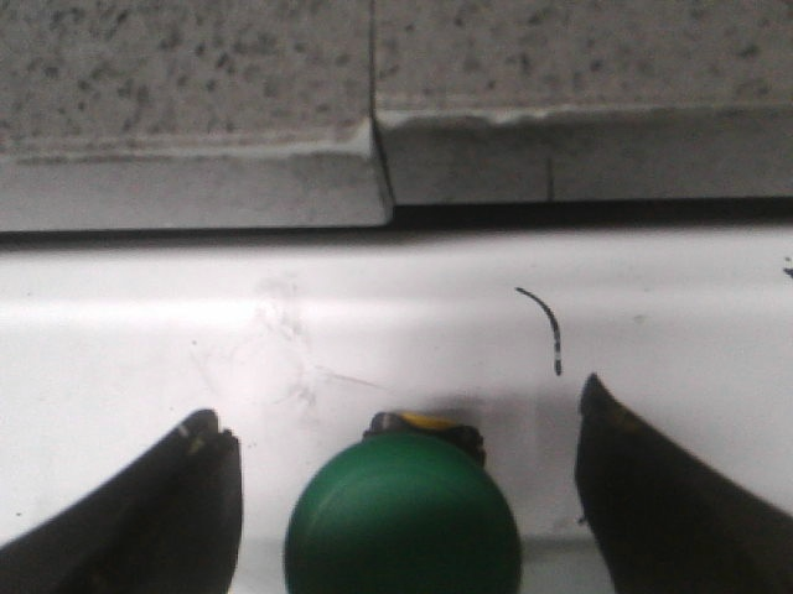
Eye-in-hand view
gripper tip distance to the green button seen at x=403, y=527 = 1.9 cm.
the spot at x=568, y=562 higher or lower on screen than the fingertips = Lower.
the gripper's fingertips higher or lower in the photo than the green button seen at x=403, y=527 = Higher.
